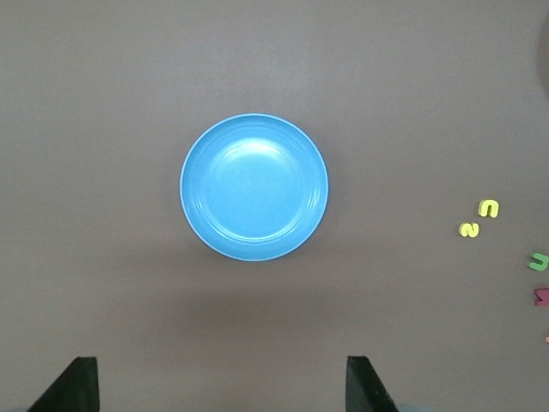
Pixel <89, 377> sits 14.0 cm from the camera.
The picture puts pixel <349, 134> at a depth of 58.3 cm.
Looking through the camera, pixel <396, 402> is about 63.8 cm away.
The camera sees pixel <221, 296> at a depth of 60.3 cm.
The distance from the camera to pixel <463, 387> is 64.0 cm.
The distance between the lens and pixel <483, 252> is 61.5 cm.
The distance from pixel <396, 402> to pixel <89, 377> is 60.3 cm.
